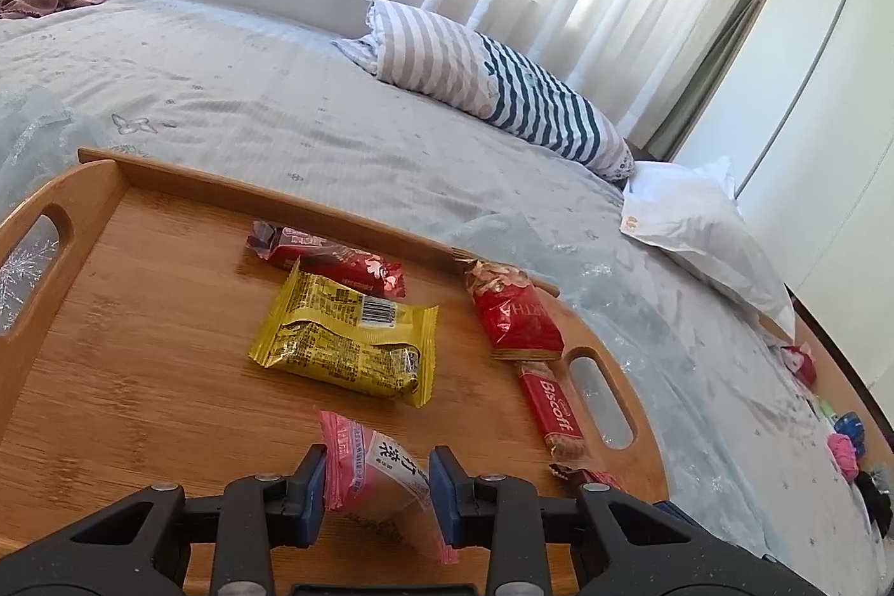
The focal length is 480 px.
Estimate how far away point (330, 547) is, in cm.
16.2
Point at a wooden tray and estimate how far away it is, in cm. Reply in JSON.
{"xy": [124, 381], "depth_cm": 17.1}
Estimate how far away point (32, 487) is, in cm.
12.3
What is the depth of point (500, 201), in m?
0.58
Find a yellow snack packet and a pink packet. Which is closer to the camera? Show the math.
Yellow snack packet: at (328, 332), depth ~ 22.4 cm
Pink packet: at (374, 481), depth ~ 14.3 cm
Depths: 14.3 < 22.4
Answer: pink packet
